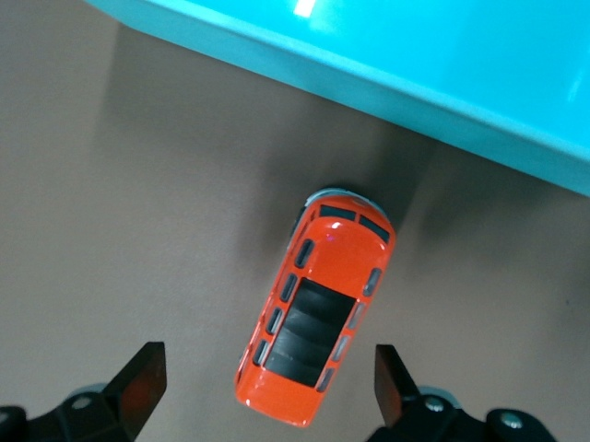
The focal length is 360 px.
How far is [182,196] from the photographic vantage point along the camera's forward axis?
0.719 feet

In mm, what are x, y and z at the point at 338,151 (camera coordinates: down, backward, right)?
(-42, -210, 24)

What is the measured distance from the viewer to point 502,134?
11.9 cm

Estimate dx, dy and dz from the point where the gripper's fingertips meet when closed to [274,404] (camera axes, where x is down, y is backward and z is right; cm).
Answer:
(3.2, -1.5, -0.1)

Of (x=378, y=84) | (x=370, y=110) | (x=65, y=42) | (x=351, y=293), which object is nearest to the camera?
(x=378, y=84)

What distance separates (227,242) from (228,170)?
1.74 inches

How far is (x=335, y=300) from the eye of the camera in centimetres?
16.7

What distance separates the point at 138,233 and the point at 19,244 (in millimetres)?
81

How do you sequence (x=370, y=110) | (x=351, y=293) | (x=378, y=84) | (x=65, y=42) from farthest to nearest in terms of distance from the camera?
(x=65, y=42) > (x=370, y=110) > (x=351, y=293) > (x=378, y=84)

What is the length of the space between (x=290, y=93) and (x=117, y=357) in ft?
0.673

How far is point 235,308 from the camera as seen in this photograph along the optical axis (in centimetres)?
22.7

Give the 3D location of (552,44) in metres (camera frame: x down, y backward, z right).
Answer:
(-0.098, -0.194, 0.140)

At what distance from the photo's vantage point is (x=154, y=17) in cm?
13.8

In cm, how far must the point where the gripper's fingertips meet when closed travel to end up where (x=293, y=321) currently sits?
1.6

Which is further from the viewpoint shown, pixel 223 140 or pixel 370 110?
pixel 223 140

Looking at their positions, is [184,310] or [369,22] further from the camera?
[184,310]

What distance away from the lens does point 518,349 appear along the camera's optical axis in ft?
0.719

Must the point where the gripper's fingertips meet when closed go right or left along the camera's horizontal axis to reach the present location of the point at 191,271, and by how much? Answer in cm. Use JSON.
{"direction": "left", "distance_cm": 5.6}

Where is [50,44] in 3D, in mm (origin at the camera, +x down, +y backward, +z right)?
(-106, -211, -148)

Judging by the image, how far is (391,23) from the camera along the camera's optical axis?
19.8cm

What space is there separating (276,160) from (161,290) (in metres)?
0.111

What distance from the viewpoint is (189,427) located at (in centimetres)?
24.1

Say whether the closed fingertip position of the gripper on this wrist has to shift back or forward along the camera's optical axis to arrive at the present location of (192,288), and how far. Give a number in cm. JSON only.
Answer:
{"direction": "forward", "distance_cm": 6.3}

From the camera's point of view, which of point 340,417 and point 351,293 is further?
point 340,417

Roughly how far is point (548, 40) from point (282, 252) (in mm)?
191

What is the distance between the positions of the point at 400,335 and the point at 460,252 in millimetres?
63

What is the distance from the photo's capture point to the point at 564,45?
19.4cm
